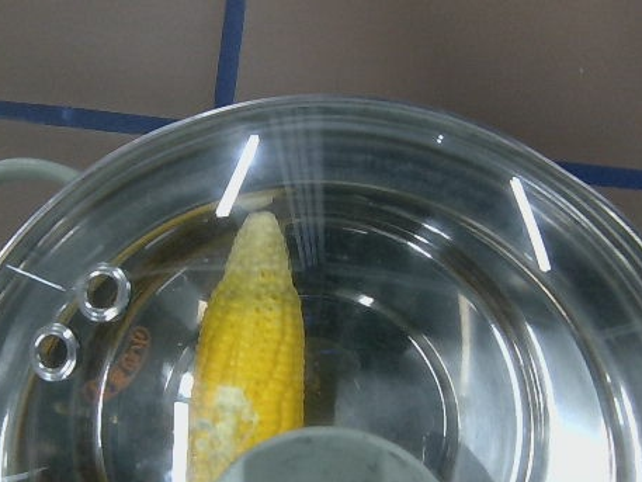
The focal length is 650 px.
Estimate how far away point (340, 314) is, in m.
0.29
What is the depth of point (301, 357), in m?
0.26
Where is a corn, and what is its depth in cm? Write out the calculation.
Location: (249, 367)
Opposite edges: (196, 366), (302, 371)
Span in the image = sqrt((302 - 196)**2 + (371 - 366)**2) = 106 px
True span ~ 4.1 cm
Depth = focal length * true span / span in the image = 650 * 4.1 / 106 = 25.1 cm
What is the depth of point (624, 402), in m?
0.21
